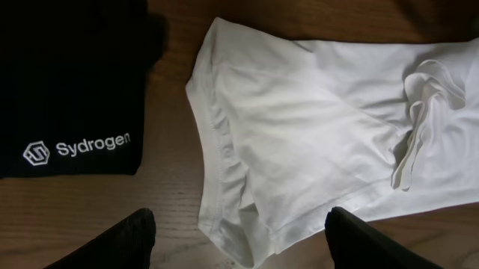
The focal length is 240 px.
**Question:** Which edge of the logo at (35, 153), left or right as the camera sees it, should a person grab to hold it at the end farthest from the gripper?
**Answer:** left

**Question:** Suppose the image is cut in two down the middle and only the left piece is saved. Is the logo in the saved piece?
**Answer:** yes

